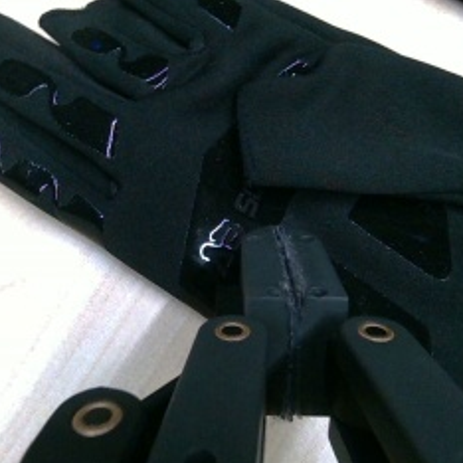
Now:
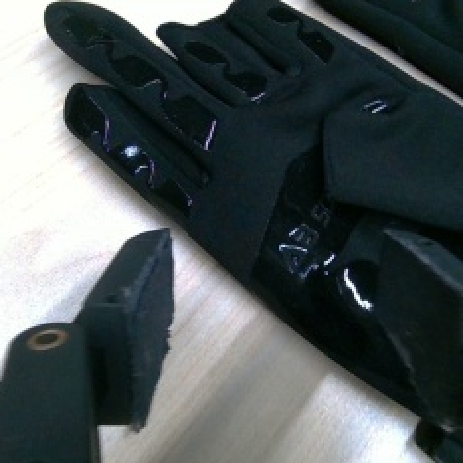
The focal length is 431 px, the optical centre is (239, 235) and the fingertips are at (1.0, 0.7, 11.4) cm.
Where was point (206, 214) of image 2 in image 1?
[121, 227]
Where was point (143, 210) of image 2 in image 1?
[55, 228]
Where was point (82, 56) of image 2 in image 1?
out of view
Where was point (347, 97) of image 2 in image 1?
[261, 64]
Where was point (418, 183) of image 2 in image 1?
[347, 151]
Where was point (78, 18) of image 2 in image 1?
out of view
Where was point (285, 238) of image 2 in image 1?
[208, 239]
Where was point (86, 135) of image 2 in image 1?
out of view
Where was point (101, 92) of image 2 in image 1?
out of view
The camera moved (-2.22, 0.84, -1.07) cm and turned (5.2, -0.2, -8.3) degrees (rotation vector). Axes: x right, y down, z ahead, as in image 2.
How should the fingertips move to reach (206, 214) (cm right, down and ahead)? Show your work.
In image 1: (121, 227)
Lens distortion: small
Corrected for the turn = (121, 227) rotated by (-5.2, 0.2, 8.3) degrees = (122, 249)
Parallax in x = 122 - 206 = -84 px
Pixels from centre = 122 - 239 = -117 px
Depth = (focal length * move right - pixels from centre * move ahead) / parallax = (431 * (-2.22) - (-117) * (-1.07)) / (-84) = (-956.82 - 125.19) / (-84) = -1082.01 / (-84) = 12.9 cm
Right of the camera = (x - centre x) * depth / focal length = (206 - 239) * 12.9 / 431 = -1.0 cm
Down from the camera = (y - centre y) * depth / focal length = (214 - 235) * 12.9 / 431 = -0.6 cm
From the fingertips = (right, down, depth) - fingertips = (-1.0, -0.6, 12.9) - (1.0, 0.7, 11.4) = (-2.0, -1.3, 1.5) cm
Would the fingertips close on that exact spot? no
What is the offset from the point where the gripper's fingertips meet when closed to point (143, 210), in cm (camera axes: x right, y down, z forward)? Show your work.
In image 1: (55, 228)
Lens distortion: small
Corrected for the turn = (55, 228) rotated by (-5.2, 0.2, 8.3) degrees = (57, 241)
Parallax in x = 57 - 143 = -86 px
Pixels from centre = 57 - 239 = -182 px
Depth = (focal length * move right - pixels from centre * move ahead) / parallax = (431 * (-2.22) - (-182) * (-1.07)) / (-86) = (-956.82 - 194.74) / (-86) = -1151.56 / (-86) = 13.4 cm
Right of the camera = (x - centre x) * depth / focal length = (143 - 239) * 13.4 / 431 = -3.0 cm
Down from the camera = (y - centre y) * depth / focal length = (210 - 235) * 13.4 / 431 = -0.8 cm
From the fingertips = (right, down, depth) - fingertips = (-3.0, -0.8, 13.4) - (1.0, 0.7, 11.4) = (-4.0, -1.5, 2.0) cm
Would the fingertips close on that exact spot? no
